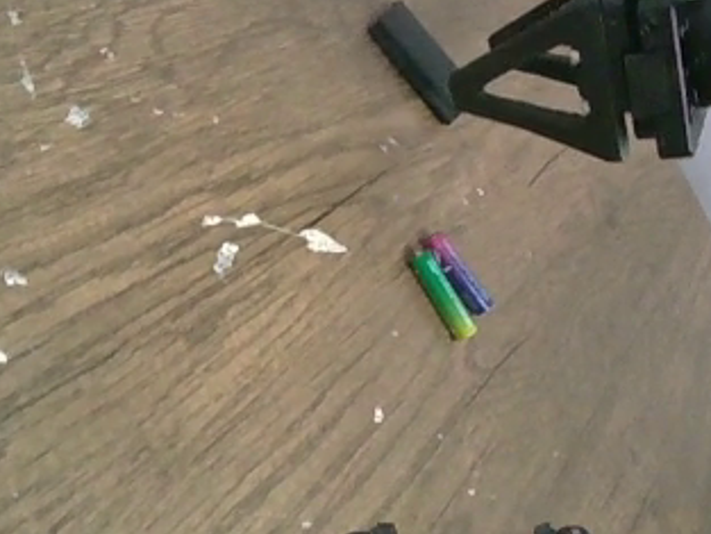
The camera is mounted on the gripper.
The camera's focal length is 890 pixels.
Distance (the spot at (141, 73), the spot at (10, 348)) (mm)	116
distant one of the spot at (12, 416), the spot at (684, 460)	spot at (684, 460)
distance camera to the spot at (385, 217) (mm)	394
the spot at (603, 464) z-depth (mm)	448
depth at the spot at (103, 85) (mm)	311
the spot at (141, 73) range from camera (mm)	325
the spot at (10, 348) depth (from camera) (mm)	256
